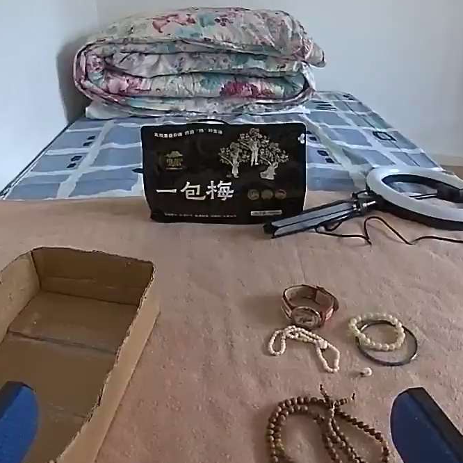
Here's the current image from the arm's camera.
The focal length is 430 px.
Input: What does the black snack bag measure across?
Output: 14.7 centimetres
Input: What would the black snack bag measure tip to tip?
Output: 23.5 centimetres
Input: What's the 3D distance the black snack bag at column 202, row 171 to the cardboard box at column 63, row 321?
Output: 29.5 centimetres
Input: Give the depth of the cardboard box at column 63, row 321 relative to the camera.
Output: 45.7 centimetres
